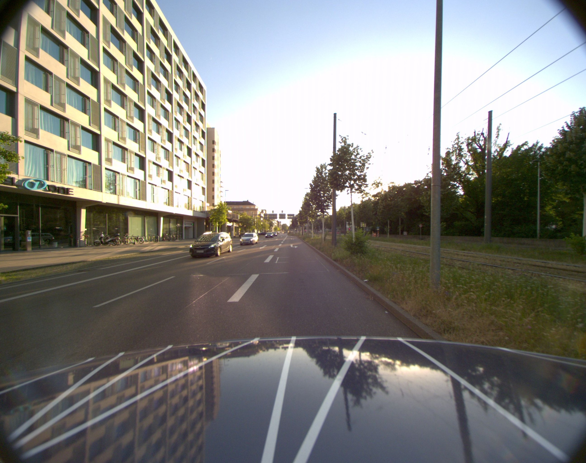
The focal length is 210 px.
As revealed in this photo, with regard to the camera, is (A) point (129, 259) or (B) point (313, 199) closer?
(A) point (129, 259)

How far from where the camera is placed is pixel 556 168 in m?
9.84

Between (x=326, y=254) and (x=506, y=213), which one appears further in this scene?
(x=506, y=213)

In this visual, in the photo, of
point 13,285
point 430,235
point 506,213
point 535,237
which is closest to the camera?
point 13,285

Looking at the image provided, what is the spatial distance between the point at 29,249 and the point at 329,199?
23.4 meters

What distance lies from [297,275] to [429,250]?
11784 mm

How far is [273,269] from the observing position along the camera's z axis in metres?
9.17

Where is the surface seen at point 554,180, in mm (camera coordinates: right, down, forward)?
(12872, -2638, 10153)

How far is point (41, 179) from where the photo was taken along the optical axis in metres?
14.7

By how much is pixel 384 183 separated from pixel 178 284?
7970 centimetres

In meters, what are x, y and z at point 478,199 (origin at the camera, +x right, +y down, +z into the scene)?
(26.04, -4.80, 29.06)

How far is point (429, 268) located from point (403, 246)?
11.8 meters

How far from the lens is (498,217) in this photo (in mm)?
26330

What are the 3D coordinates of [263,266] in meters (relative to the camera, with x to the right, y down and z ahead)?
(-1.48, 1.59, 9.90)

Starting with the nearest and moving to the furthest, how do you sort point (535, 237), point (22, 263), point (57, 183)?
point (22, 263) < point (57, 183) < point (535, 237)

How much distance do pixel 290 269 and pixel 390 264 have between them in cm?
407

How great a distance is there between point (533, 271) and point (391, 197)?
891 inches

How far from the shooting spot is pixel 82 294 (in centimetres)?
605

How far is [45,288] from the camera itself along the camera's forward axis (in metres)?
7.02

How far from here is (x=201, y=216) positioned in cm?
3939

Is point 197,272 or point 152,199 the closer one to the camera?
point 197,272

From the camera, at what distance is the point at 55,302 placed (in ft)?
18.1

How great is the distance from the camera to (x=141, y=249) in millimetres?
18720
